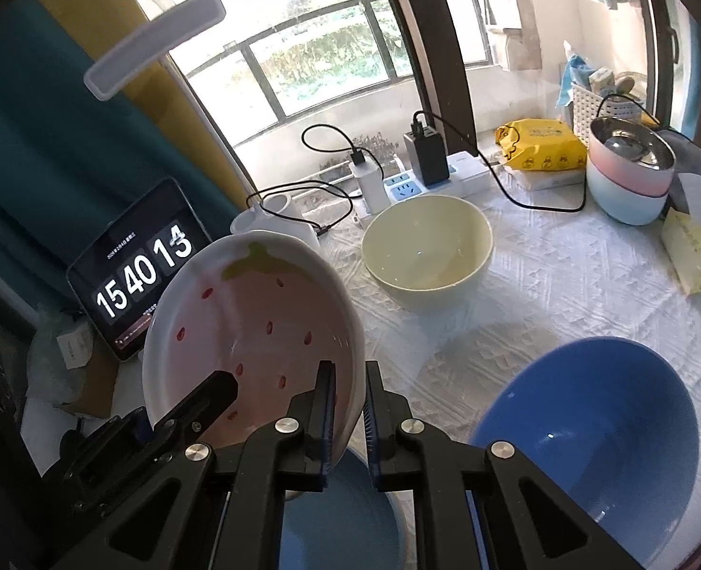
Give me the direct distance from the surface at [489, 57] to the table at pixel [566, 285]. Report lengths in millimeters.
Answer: 2095 millimeters
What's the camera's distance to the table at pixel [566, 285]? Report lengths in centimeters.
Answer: 23.4 centimeters
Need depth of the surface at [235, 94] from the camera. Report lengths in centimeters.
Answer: 142.1 centimeters
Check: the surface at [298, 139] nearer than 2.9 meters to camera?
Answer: yes
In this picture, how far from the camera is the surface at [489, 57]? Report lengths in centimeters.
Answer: 140.0 centimeters
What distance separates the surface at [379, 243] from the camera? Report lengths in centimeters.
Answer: 28.2 centimeters
